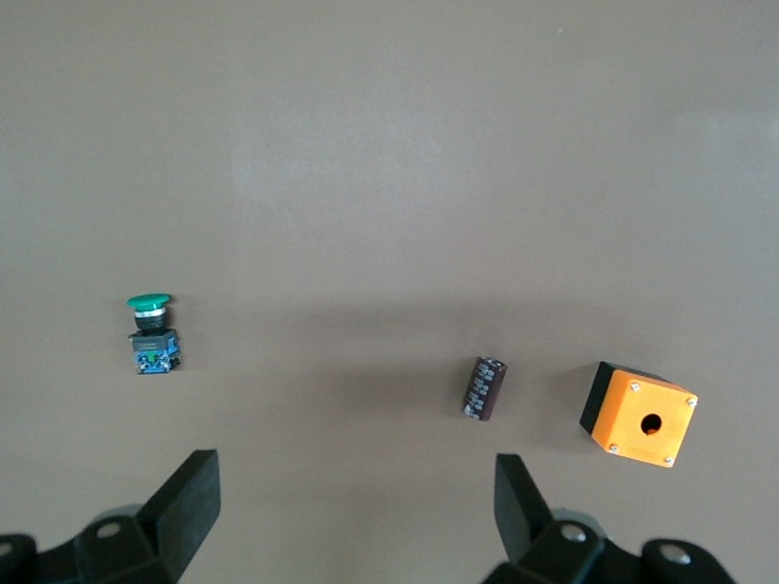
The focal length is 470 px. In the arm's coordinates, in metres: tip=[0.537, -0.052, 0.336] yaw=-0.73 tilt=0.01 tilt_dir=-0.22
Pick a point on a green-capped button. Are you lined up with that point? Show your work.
Green-capped button: at (144, 303)
Going straight down, the gripper lands at: (375, 315)
Gap right in the picture ≈ -0.226 m
Gap up in the picture ≈ 0.020 m
Picture right, in the arm's axes = (cos(yaw), sin(yaw)) = (cos(-0.73), sin(-0.73)) = (0.745, -0.667)
Picture up, in the arm's axes = (-sin(yaw), cos(yaw)) = (0.667, 0.745)
Move = gap right × picture right + gap up × picture up = -0.226 × (0.745, -0.667) + 0.020 × (0.667, 0.745) = (-0.155, 0.166) m
Goal = tip + move = (0.537, -0.052) + (-0.155, 0.166) = (0.382, 0.114) m
Distance to move = √((-0.155)² + 0.166²) = 0.227 m
Lined up (within 0.02 m)? 0.227 ≥ 0.02, so no
